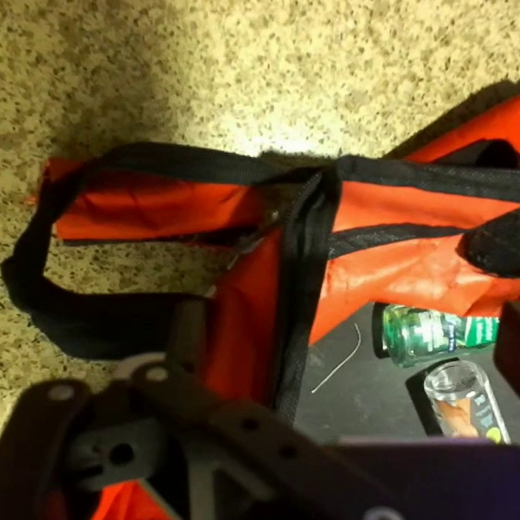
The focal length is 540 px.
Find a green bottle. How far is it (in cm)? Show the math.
Position in the image: (424, 335)
Opposite edges: (383, 333), (480, 346)
Span in pixels = sqrt((480 - 383)^2 + (346 - 333)^2) = 98 px
Physical span ≈ 5.4 cm
Depth = focal length * physical span / span in pixels = 540 * 5.4 / 98 = 29.8 cm
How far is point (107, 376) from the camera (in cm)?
29.0
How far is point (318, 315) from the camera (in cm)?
26.4
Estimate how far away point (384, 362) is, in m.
0.321
